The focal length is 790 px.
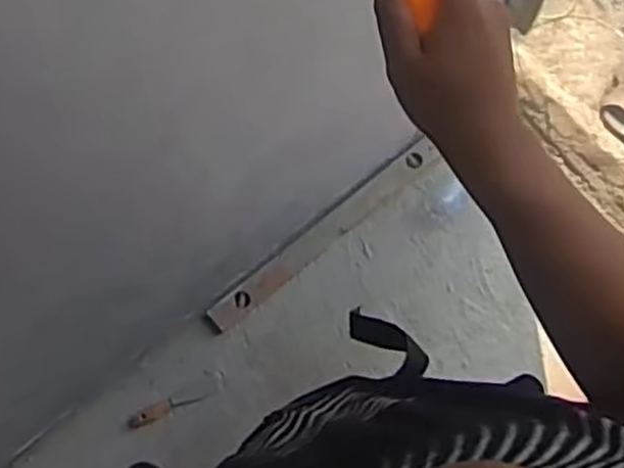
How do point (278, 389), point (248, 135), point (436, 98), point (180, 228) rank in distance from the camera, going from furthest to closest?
point (278, 389)
point (180, 228)
point (248, 135)
point (436, 98)

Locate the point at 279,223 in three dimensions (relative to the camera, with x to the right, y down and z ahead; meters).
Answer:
(-0.066, -0.022, 1.599)

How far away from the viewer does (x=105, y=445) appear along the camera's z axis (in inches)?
64.47

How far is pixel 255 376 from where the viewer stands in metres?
1.614

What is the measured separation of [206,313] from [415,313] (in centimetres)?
42.9

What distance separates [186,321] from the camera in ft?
5.258

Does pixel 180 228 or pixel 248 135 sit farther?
pixel 180 228

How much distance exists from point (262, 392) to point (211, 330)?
16.3 cm

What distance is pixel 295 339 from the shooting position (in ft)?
5.342

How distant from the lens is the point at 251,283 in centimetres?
162.9

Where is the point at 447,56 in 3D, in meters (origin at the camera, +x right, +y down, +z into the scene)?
(0.080, -0.105, 0.468)

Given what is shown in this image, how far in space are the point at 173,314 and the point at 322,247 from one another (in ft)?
1.095

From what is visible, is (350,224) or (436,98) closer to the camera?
(436,98)

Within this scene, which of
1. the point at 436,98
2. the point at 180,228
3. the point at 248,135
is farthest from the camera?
the point at 180,228

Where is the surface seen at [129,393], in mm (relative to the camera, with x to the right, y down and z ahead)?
(-377, 330, 1647)

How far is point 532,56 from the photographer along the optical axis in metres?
1.734

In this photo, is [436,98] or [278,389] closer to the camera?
[436,98]

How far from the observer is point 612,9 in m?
1.769

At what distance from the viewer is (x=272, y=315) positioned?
1632mm

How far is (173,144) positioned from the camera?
34.99 inches

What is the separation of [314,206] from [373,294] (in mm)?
223

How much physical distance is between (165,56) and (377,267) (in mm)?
997

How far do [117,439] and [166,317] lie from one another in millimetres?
284
